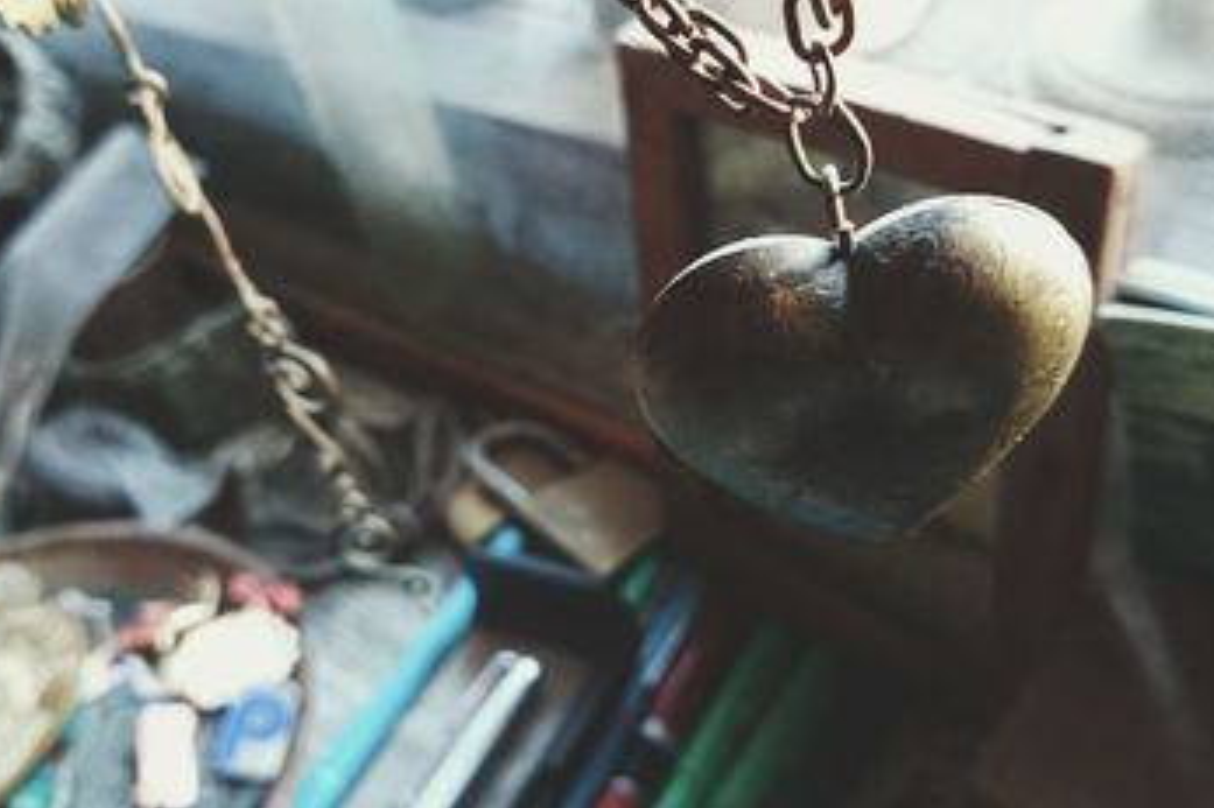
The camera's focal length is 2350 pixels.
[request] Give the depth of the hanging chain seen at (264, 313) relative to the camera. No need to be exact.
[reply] 15 in
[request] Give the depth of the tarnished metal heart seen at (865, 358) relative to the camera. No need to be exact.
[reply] 10 in
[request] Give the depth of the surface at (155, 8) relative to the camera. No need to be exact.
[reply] 18 in
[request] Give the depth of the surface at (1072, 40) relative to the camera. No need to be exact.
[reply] 15 in
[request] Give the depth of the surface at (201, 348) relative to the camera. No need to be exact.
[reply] 18 in
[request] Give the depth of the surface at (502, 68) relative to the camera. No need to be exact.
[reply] 17 in
